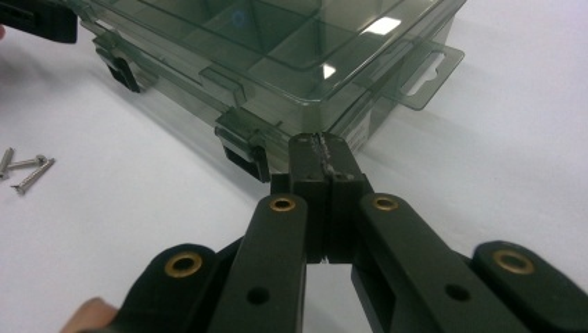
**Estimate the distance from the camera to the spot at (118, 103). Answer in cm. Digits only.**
19.9

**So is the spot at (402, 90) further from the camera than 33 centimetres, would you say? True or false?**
False.

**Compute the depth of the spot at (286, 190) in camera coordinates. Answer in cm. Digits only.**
8.5

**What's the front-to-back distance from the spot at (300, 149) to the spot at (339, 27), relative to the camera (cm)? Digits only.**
7.1

